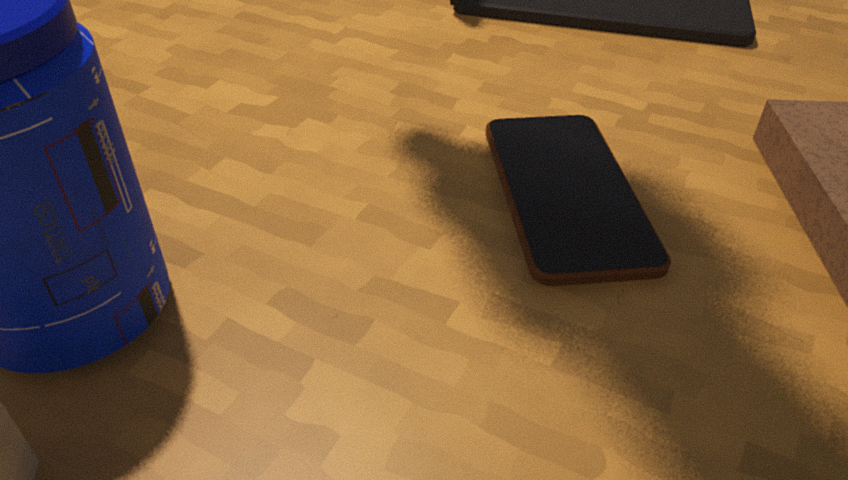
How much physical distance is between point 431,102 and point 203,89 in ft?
0.529

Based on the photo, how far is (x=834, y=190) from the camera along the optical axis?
35.8cm

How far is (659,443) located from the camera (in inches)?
10.98

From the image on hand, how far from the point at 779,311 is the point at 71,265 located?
0.314 meters

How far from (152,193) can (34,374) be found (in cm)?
13.0

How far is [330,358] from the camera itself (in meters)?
0.310

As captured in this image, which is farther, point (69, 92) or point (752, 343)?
point (752, 343)

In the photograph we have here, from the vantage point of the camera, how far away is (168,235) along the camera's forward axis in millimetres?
373

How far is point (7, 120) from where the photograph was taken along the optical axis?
0.744 ft

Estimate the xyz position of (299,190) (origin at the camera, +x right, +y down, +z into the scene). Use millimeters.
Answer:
(-72, -29, 403)

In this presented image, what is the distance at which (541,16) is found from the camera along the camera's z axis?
1.879 ft

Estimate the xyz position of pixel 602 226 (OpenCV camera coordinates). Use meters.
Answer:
(0.094, -0.007, 0.368)

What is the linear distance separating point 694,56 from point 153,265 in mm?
426

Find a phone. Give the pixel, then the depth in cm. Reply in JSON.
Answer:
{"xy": [572, 203], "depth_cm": 38.3}

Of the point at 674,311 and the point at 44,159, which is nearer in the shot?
the point at 44,159

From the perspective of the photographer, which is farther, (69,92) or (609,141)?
(609,141)

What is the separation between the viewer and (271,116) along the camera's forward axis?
1.525 feet

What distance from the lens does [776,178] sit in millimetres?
413
